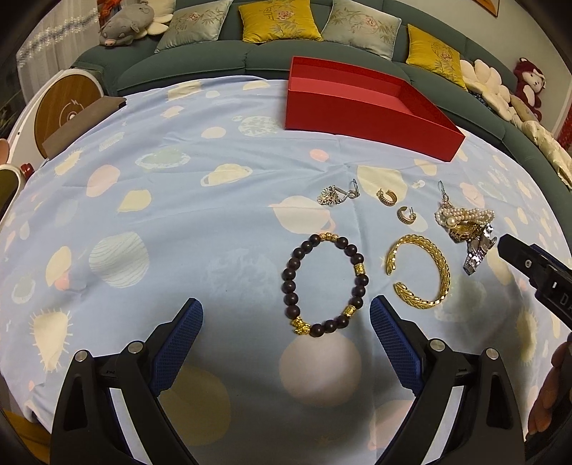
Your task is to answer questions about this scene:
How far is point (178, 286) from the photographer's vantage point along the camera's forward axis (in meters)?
0.129

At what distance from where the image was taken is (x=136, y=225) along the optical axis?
0.146m

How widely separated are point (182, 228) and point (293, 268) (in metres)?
0.086

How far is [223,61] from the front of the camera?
2.167 feet

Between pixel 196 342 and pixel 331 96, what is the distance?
24.5cm

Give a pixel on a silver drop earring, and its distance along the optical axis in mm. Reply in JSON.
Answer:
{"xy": [336, 195], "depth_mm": 181}

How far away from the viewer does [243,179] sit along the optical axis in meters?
0.184

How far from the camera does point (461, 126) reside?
2.352ft

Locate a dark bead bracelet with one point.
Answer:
[324, 284]

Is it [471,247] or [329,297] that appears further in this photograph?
[471,247]

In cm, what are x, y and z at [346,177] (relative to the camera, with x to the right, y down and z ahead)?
(5.5, -5.8, 19.4)

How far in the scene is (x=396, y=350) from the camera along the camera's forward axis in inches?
3.13

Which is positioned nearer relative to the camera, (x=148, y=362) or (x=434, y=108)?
(x=148, y=362)

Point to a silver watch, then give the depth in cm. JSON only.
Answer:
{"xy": [477, 252], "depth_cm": 15.3}

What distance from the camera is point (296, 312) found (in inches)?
4.86

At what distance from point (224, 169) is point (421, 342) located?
194mm

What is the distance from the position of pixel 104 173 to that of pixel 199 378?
9.51 inches

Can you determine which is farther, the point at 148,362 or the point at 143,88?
the point at 143,88

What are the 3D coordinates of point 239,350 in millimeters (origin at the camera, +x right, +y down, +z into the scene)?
(-27, 62, 111)

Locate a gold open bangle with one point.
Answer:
(420,274)

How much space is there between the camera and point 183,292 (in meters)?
0.127

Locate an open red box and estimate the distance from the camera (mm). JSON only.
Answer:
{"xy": [365, 118], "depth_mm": 211}
